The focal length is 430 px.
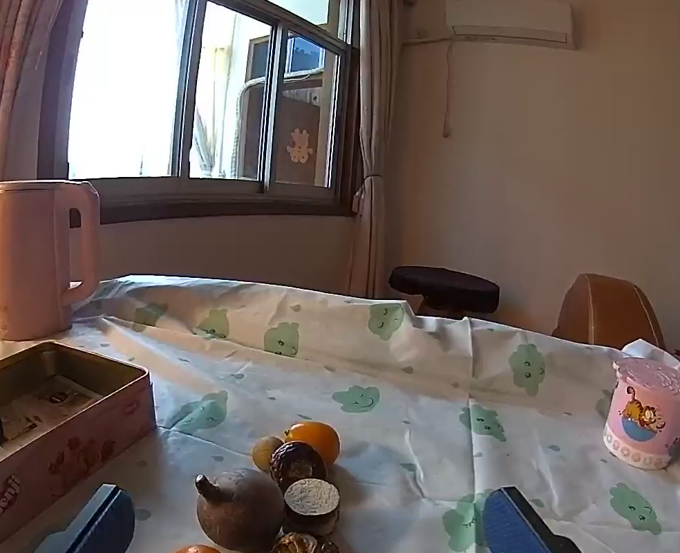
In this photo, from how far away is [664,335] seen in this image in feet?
6.316

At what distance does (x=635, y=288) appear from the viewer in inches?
51.03

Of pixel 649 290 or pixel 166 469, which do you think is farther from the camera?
pixel 649 290

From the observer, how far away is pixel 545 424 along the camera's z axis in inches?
14.84

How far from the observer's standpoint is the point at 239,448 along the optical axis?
0.958 feet

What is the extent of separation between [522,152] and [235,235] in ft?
5.628

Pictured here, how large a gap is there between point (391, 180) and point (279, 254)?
0.994 metres

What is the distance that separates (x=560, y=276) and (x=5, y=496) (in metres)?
2.572

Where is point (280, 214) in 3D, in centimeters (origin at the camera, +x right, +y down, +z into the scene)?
(-28.3, -30.5, 203.7)

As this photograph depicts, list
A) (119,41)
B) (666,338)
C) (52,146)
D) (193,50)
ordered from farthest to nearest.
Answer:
1. (666,338)
2. (193,50)
3. (119,41)
4. (52,146)

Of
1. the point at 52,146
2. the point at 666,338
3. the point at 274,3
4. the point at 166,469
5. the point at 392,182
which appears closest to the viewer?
the point at 166,469

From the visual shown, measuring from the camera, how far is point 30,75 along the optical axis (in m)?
0.853

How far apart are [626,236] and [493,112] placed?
41.54 inches

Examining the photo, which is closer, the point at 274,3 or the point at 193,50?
the point at 193,50

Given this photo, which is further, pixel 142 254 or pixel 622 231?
pixel 622 231

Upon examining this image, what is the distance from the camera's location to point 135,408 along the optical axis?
0.926 feet

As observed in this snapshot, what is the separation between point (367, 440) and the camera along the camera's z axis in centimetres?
32.4

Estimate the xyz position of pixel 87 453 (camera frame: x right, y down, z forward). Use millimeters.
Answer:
(-171, 113, 230)

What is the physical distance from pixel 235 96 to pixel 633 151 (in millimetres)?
2131

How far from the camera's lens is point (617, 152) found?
2.003 meters

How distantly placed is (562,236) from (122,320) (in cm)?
235.6

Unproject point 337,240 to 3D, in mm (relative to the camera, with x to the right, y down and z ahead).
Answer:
(-12, -208, 2475)

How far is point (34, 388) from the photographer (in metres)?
0.326
